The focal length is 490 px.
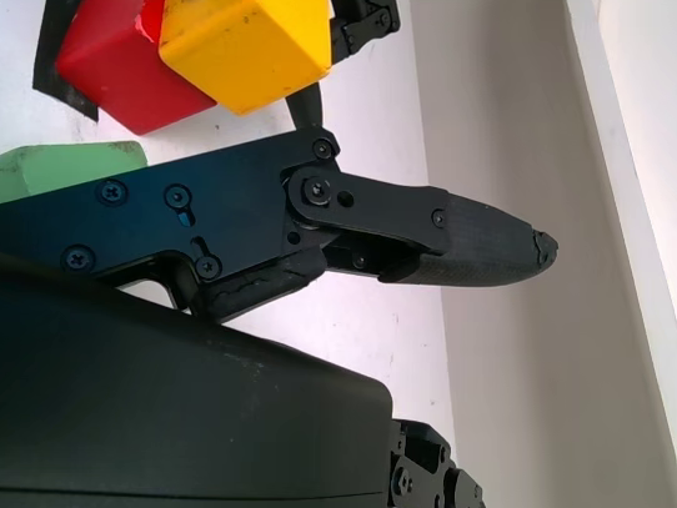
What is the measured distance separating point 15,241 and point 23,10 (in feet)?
0.600

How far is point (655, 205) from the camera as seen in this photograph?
765 mm

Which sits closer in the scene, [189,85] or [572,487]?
[189,85]

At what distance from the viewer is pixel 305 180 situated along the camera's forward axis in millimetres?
88

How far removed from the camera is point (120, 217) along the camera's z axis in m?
0.075

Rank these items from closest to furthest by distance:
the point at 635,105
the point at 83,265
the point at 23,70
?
the point at 83,265 → the point at 23,70 → the point at 635,105

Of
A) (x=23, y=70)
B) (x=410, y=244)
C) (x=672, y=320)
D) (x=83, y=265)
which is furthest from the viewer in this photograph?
(x=672, y=320)

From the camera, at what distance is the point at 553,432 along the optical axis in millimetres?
646

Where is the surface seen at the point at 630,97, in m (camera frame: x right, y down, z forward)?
(0.498, -0.267, 0.825)

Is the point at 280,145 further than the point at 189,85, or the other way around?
the point at 189,85

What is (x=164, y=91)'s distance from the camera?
0.214m

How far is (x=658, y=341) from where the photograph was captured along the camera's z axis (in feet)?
1.915

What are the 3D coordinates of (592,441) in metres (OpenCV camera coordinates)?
(0.334, 0.246, 0.627)

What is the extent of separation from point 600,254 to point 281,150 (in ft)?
2.406

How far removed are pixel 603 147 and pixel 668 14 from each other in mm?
355

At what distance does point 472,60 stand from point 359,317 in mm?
646

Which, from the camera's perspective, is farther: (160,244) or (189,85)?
(189,85)

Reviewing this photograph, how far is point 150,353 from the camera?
61 mm

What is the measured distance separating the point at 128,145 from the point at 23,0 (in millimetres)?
90

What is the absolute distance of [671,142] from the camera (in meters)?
0.781

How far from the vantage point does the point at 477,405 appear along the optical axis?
0.683m

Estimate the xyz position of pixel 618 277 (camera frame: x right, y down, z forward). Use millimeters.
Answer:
(400, 34, 686)

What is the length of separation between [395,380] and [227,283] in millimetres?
426
